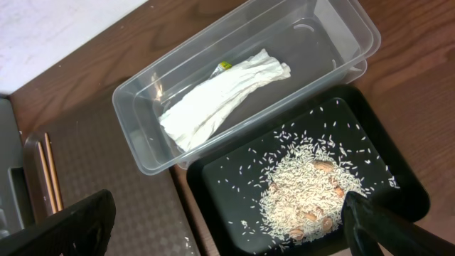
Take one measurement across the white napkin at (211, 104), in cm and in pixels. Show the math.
Real span ~ 19.5 cm
Edges: (170, 136), (273, 57)
Apparent span = sqrt((273 - 170)**2 + (136 - 57)**2) = 130 px
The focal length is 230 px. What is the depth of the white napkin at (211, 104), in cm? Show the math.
Distance from the camera = focal length * real span / apparent span = 230 * 19.5 / 130 = 34.5 cm
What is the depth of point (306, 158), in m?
0.339
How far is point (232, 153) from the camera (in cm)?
36.8
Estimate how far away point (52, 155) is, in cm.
46.1
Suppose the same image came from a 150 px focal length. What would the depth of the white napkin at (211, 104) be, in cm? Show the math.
Distance from the camera = focal length * real span / apparent span = 150 * 19.5 / 130 = 22.5 cm
